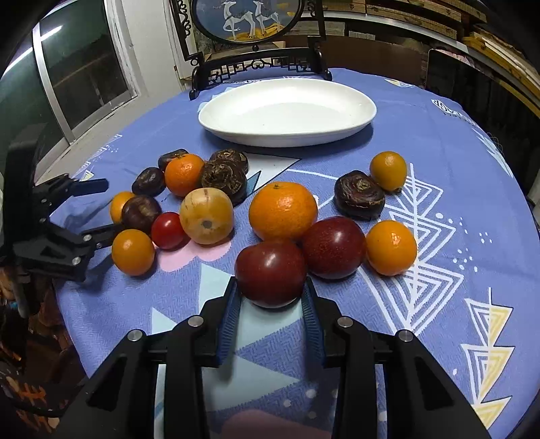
Query: How far back from the lens is the empty white plate at [287, 111] in inches? No need to be exact.
Result: 11
Query: Along the viewing direction, how far away is the black stand at [256, 64] in inches? No need to be exact.
Result: 18
Query: Please determine how far apart the spot at pixel [170, 174] and the black stand at [256, 64] are. Report lengths in inches. No need to be exact.
Result: 20
Query: what is distance of the spot at pixel [307, 312] to the camera
Report lengths in inches. No need to be exact.
Result: 4
Query: Depth difference? the spot at pixel [288, 267] vs. the spot at pixel [152, 377]. Report lengths in inches. No need to be exact.
Result: 2
Query: Quick one: depth of the spot at pixel [208, 290] in inches? No need to be exact.
Result: 5
Query: Tell me the distance between the camera and the spot at pixel [403, 324]. Report lengths in inches. No need to be exact.
Result: 4
Query: Work out how far the spot at pixel [170, 174] is from the camera's viewpoint. Report lengths in inches. No need to be exact.
Result: 7
